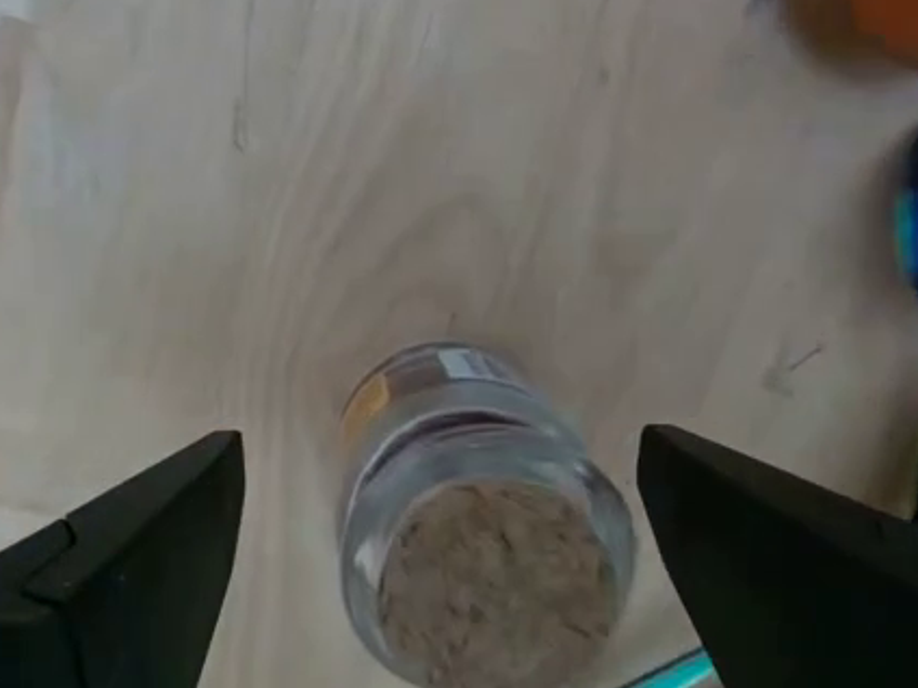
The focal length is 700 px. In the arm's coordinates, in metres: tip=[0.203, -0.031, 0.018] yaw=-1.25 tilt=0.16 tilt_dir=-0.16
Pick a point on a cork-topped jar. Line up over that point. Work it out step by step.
Cork-topped jar: at (486, 513)
Spot straight below the gripper: (436, 449)
Gap right in the picture: about 0.002 m
Gap up in the picture: about 0.003 m
Picture right, in the arm's axes = (cos(yaw), sin(yaw)) = (cos(-1.25), sin(-1.25)) = (0.315, -0.949)
Picture up, in the arm's axes = (-sin(yaw), cos(yaw)) = (0.949, 0.315)
Move = gap right * picture right + gap up * picture up = 0.002 * (0.315, -0.949) + 0.003 * (0.949, 0.315) = (0.003, -0.001) m
Goal = tip + move = (0.203, -0.031) + (0.003, -0.001) = (0.206, -0.032) m
Distance to move = sqrt(0.003^2 + (-0.001)^2) = 0.003 m
Lined up before the move (within 0.02 m)? 0.003 < 0.02, so yes
